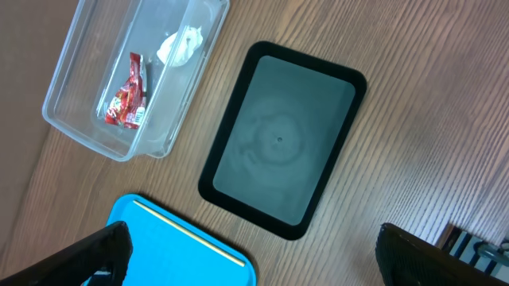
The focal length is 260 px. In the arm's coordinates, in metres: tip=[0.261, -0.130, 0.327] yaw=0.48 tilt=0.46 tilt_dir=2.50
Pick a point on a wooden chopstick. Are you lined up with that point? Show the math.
Wooden chopstick: pixel (227, 255)
Spot straight below the gripper: (296, 160)
Gap right in the image ≈ -0.118 m
Gap up in the image ≈ -0.168 m
Image right, in the arm's axes = (cos(yaw), sin(yaw)) = (cos(0.48), sin(0.48)) = (0.887, 0.462)
Image up, in the arm's axes = (-sin(yaw), cos(yaw)) = (-0.462, 0.887)
Move = gap right × image right + gap up × image up = -0.118 × (0.887, 0.462) + (-0.168) × (-0.462, 0.887) = (-0.027, -0.204) m
Target = tip + move = (0.261, -0.130) + (-0.027, -0.204) = (0.234, -0.334) m
Distance to move = √((-0.027)² + (-0.204)²) = 0.206 m
Lined up (within 0.02 m)? 0.206 ≥ 0.02, so no
